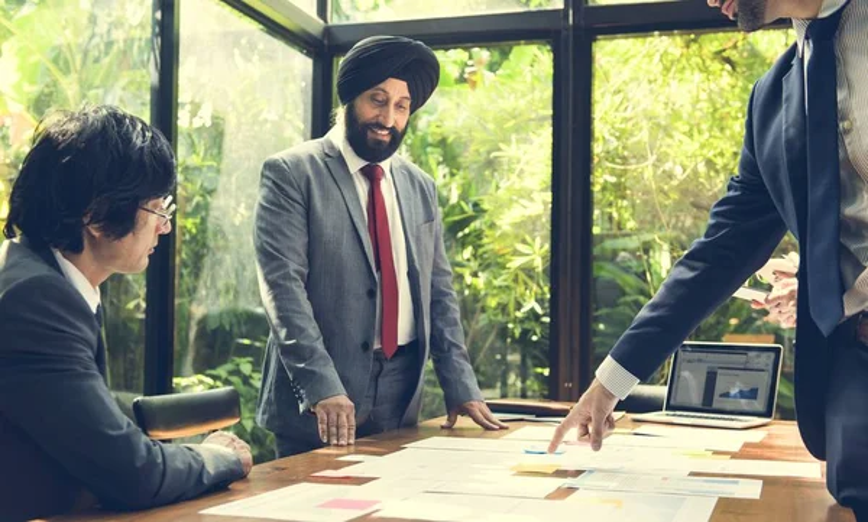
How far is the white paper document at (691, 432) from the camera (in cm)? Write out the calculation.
Endpoints: (633, 430), (766, 435)
Physical size ≈ 34.7 cm
Size in pixels = √((766 - 633)² + (435 - 430)²) = 133 px
Focal length ≈ 1120 px
Depth = focal length × physical size / size in pixels = 1120 × 34.7 / 133 = 292.2 cm
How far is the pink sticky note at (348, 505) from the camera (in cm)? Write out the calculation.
Endpoints: (322, 503), (375, 505)
Physical size ≈ 8.0 cm
Size in pixels = √((375 - 322)² + (505 - 503)²) = 53 px
Depth = focal length × physical size / size in pixels = 1120 × 8.0 / 53 = 169.1 cm
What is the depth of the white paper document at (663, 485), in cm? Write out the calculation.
Endpoints: (571, 479), (762, 489)
Physical size ≈ 33.1 cm
Size in pixels = √((762 - 571)² + (489 - 479)²) = 191 px
Depth = focal length × physical size / size in pixels = 1120 × 33.1 / 191 = 194.1 cm
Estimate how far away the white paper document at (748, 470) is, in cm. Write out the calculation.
Endpoints: (690, 465), (822, 470)
Physical size ≈ 25.9 cm
Size in pixels = √((822 - 690)² + (470 - 465)²) = 132 px
Depth = focal length × physical size / size in pixels = 1120 × 25.9 / 132 = 219.8 cm
